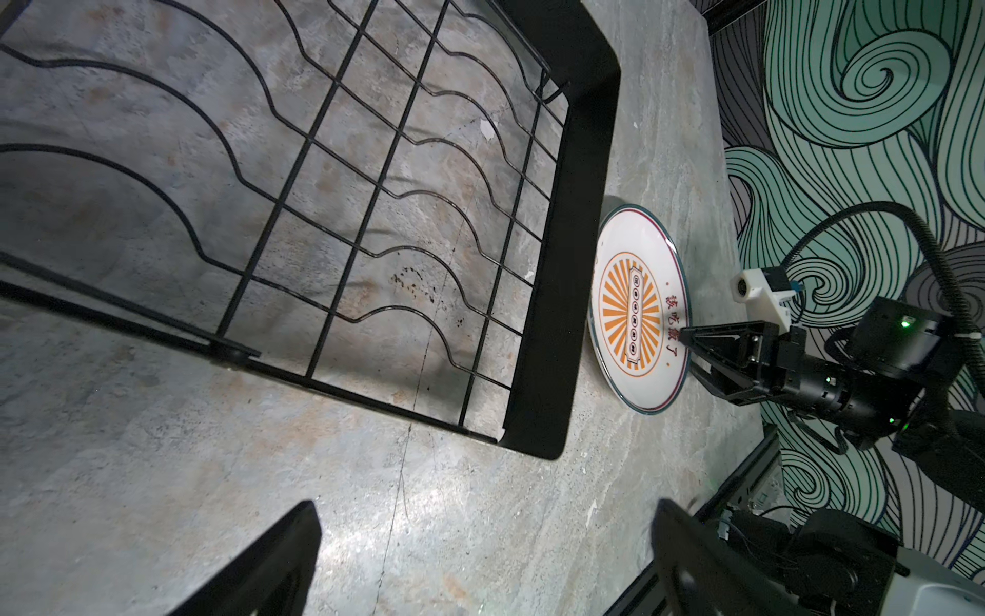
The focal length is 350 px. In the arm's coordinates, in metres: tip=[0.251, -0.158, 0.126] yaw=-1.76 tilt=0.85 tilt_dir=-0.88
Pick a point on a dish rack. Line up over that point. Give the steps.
Dish rack: pixel (566, 65)
Spot straight below the gripper: (353, 445)
Gap right in the image ≈ 0.136 m
Gap up in the image ≈ 0.261 m
Image right, in the arm's axes = (cos(yaw), sin(yaw)) = (cos(-1.76), sin(-1.76)) = (-0.188, -0.982)
Image up, in the arm's axes = (-sin(yaw), cos(yaw)) = (0.982, -0.188)
Move = gap right × image right + gap up × image up = 0.136 × (-0.188, -0.982) + 0.261 × (0.982, -0.188) = (0.231, -0.183) m
New position = tip + move = (0.251, -0.158) + (0.231, -0.183) = (0.482, -0.341) m
Distance to move = √(0.231² + (-0.183)²) = 0.295 m
Lined up before the move (within 0.02 m)? 0.295 ≥ 0.02, so no
